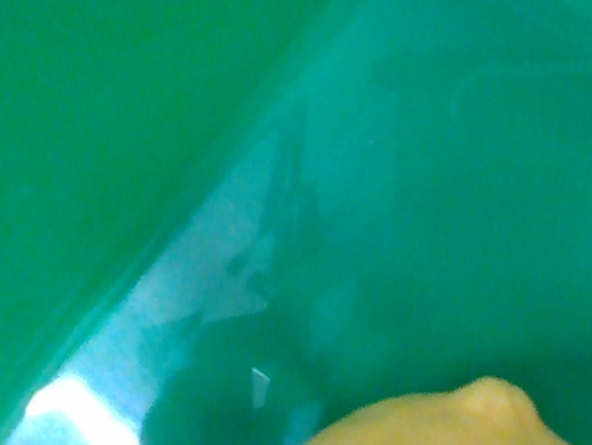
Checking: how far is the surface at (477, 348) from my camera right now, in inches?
6.4
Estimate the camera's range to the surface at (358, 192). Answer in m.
0.162
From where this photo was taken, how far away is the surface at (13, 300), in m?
0.167
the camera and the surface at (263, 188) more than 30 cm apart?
No.
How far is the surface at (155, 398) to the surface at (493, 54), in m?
0.074
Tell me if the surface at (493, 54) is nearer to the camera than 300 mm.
Yes.
